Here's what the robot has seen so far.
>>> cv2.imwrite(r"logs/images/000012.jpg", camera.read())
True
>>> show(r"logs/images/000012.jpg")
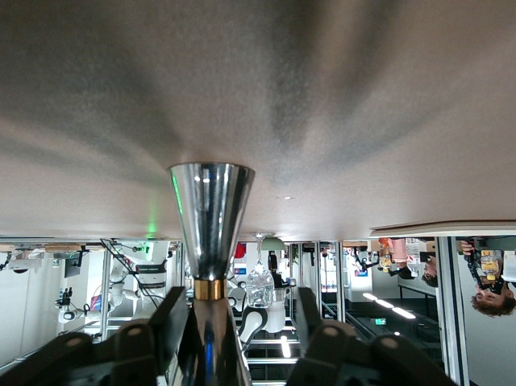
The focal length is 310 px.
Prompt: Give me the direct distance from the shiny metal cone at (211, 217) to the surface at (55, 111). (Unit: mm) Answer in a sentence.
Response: The distance from the shiny metal cone at (211, 217) to the surface at (55, 111) is 68 mm.

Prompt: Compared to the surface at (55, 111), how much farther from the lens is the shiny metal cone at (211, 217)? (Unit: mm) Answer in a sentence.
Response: From the viewpoint, the shiny metal cone at (211, 217) is farther than the surface at (55, 111) by approximately 52 mm.

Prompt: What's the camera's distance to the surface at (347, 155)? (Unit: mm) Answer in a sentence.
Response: In camera coordinates, the surface at (347, 155) has a depth of 119 mm.

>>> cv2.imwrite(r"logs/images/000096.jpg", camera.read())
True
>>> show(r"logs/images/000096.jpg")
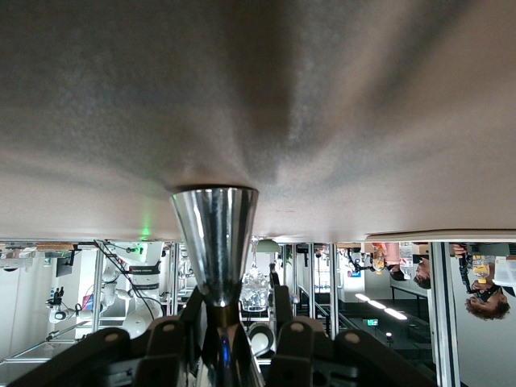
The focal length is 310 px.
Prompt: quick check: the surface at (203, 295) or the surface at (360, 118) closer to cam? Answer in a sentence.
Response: In the comparison between the surface at (203, 295) and the surface at (360, 118), the closer to the camera is the surface at (360, 118).

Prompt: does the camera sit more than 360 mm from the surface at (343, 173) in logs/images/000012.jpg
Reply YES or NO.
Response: NO

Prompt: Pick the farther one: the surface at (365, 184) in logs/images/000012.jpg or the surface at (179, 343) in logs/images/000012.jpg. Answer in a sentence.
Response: Between the surface at (365, 184) in logs/images/000012.jpg and the surface at (179, 343) in logs/images/000012.jpg, the object deeper in the scene is the surface at (365, 184) in logs/images/000012.jpg.

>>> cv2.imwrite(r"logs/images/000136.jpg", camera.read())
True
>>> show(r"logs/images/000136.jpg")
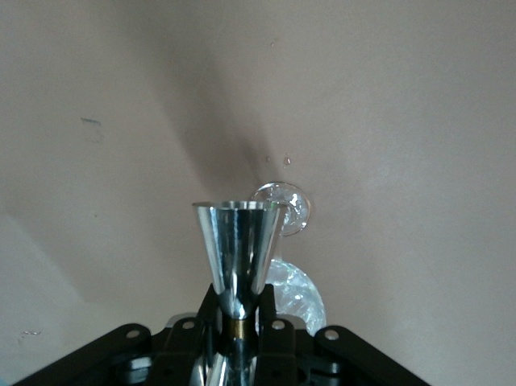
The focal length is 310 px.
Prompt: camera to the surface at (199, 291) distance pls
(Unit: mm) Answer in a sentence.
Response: From the lens, the surface at (199, 291) is about 424 mm away.

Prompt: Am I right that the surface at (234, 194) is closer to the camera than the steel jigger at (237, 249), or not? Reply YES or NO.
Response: NO

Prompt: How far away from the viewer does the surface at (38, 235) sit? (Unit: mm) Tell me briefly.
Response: The camera depth at the surface at (38, 235) is 396 mm.

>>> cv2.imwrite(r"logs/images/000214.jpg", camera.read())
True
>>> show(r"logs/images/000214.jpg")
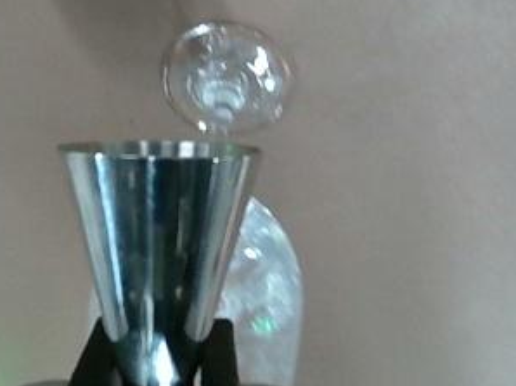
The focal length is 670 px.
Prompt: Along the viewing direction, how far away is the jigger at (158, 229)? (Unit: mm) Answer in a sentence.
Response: In camera coordinates, the jigger at (158, 229) has a depth of 118 mm.

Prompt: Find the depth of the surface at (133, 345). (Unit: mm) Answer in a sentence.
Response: In camera coordinates, the surface at (133, 345) has a depth of 132 mm.

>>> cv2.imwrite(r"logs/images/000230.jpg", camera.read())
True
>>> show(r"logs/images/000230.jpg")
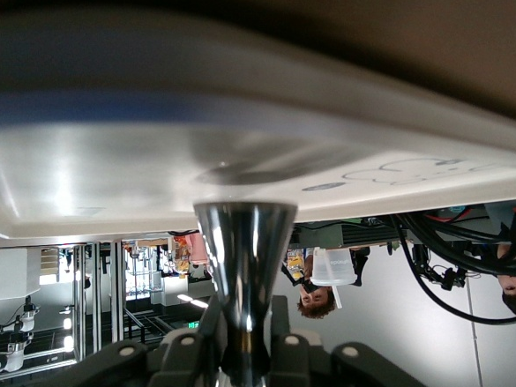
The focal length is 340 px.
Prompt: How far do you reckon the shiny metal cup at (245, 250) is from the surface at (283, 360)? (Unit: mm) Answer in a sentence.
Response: The direct distance between the shiny metal cup at (245, 250) and the surface at (283, 360) works out to 38 mm.

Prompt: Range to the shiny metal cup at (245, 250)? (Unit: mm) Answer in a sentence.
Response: Relative to the camera, the shiny metal cup at (245, 250) sits at a depth of 121 mm.

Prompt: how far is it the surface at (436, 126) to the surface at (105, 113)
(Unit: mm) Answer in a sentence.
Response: Measured in 3D, the distance from the surface at (436, 126) to the surface at (105, 113) is 58 mm.

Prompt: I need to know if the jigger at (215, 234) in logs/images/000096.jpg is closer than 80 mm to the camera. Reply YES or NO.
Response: NO

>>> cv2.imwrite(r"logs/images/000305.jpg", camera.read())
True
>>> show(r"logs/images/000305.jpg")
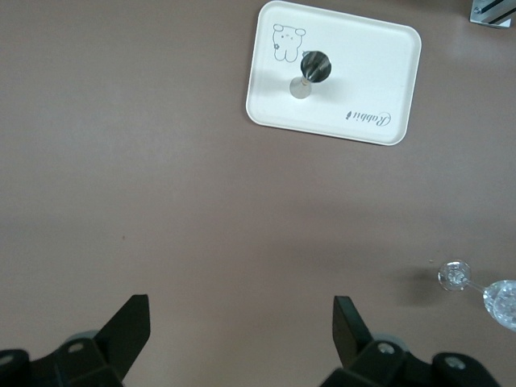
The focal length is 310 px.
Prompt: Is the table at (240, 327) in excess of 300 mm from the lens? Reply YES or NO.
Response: YES

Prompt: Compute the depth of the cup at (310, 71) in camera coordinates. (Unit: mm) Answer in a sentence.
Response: Along the camera's viewing axis, the cup at (310, 71) is 463 mm out.

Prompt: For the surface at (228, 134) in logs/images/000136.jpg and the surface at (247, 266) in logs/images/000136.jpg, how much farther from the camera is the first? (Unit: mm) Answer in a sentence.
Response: Depth-wise, the surface at (228, 134) in logs/images/000136.jpg exceeds the surface at (247, 266) in logs/images/000136.jpg by 178 mm.

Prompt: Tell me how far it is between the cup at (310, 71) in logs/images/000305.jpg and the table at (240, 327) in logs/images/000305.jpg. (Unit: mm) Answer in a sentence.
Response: The estimated distance from the table at (240, 327) in logs/images/000305.jpg to the cup at (310, 71) in logs/images/000305.jpg is 482 mm.

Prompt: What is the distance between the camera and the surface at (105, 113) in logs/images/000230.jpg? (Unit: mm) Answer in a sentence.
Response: The depth of the surface at (105, 113) in logs/images/000230.jpg is 50 mm.

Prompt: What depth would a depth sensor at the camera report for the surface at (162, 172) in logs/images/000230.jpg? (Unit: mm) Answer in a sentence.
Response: The surface at (162, 172) in logs/images/000230.jpg sits 102 mm from the camera.

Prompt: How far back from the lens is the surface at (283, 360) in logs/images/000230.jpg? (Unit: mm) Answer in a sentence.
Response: The camera sees the surface at (283, 360) in logs/images/000230.jpg at a depth of 105 mm.

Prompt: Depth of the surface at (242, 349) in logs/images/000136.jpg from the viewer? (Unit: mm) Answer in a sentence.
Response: The camera's distance to the surface at (242, 349) in logs/images/000136.jpg comes out to 133 mm.

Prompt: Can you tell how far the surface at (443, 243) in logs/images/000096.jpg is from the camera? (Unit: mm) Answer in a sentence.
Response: The z-distance from the camera to the surface at (443, 243) in logs/images/000096.jpg is 843 mm.

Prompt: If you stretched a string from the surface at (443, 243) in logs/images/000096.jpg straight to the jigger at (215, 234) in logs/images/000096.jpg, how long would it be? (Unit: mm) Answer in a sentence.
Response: The actual distance between the surface at (443, 243) in logs/images/000096.jpg and the jigger at (215, 234) in logs/images/000096.jpg is close to 891 mm.

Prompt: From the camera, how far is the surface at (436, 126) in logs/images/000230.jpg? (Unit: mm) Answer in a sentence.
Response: The surface at (436, 126) in logs/images/000230.jpg is at a depth of 64 mm.

